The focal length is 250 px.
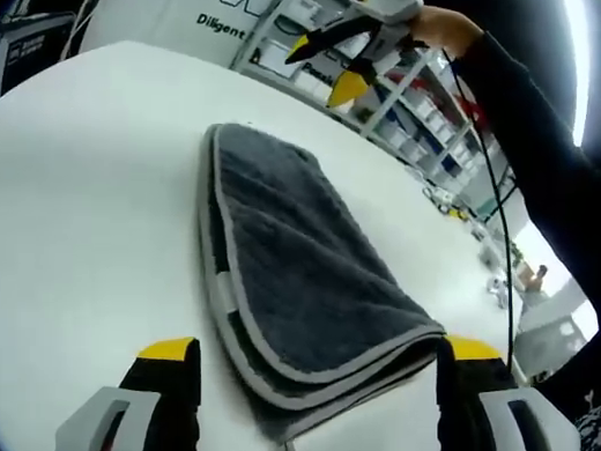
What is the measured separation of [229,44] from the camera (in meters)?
1.93

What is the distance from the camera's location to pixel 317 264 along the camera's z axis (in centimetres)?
17.6

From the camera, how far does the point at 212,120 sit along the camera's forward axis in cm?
35.8

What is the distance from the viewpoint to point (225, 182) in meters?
0.21

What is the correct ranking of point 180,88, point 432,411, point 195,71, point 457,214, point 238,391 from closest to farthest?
point 238,391 → point 432,411 → point 180,88 → point 195,71 → point 457,214

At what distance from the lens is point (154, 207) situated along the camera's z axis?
0.583 feet

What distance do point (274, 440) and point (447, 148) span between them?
153.98 inches

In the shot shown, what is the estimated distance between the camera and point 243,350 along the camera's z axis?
112mm

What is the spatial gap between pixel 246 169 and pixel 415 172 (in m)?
1.32

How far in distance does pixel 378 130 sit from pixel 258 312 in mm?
3328

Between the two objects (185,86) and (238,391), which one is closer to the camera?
(238,391)

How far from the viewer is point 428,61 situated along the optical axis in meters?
1.99

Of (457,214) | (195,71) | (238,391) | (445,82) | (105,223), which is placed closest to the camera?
(238,391)

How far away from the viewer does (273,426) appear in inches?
4.17

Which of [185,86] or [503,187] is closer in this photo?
[185,86]

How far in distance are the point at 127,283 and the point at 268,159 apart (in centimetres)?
21.2

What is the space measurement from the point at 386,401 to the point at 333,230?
6.70 inches

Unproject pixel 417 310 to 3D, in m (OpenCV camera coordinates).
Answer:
(0.100, 0.073, 0.186)

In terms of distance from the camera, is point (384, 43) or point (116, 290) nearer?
point (116, 290)

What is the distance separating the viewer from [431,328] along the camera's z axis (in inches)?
5.89

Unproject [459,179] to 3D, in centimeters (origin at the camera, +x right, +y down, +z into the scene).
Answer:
(307.1, -92.1, 402.0)

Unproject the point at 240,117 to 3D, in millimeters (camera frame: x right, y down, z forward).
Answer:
(-118, -209, 437)

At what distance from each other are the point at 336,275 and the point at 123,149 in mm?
243
